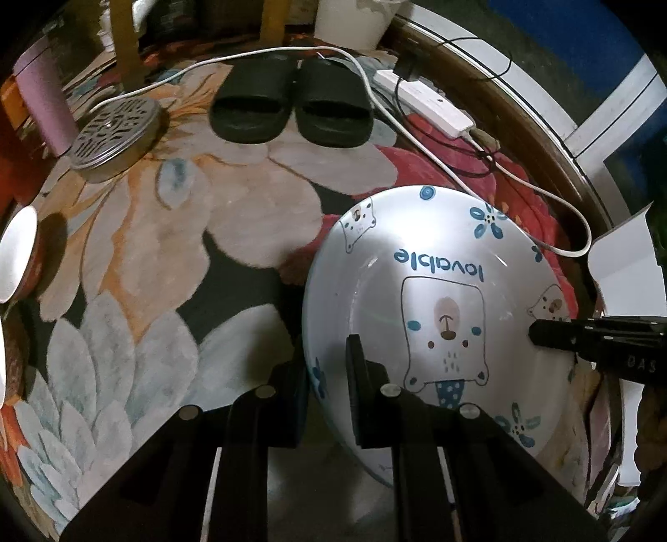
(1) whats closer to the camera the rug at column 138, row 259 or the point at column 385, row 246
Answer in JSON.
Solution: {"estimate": "point at column 385, row 246"}
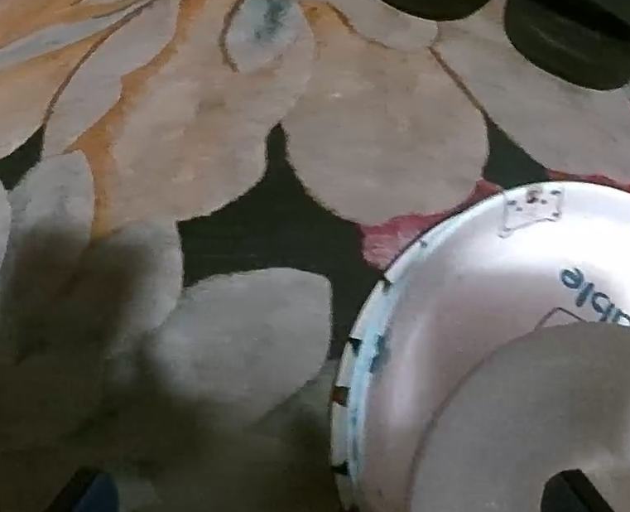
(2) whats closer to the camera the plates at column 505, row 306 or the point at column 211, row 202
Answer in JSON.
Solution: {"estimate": "plates at column 505, row 306"}
